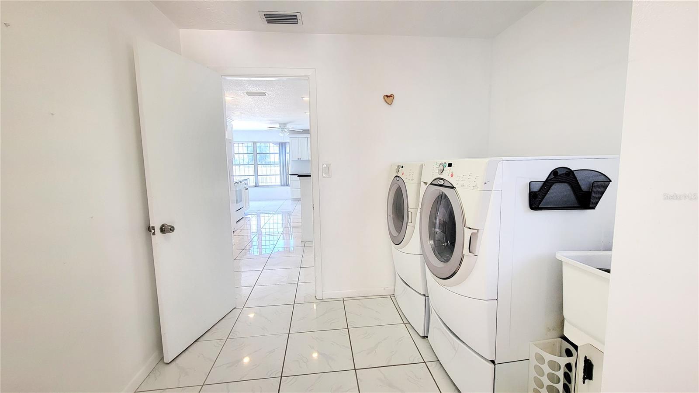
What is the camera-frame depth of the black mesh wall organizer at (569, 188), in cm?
114.3
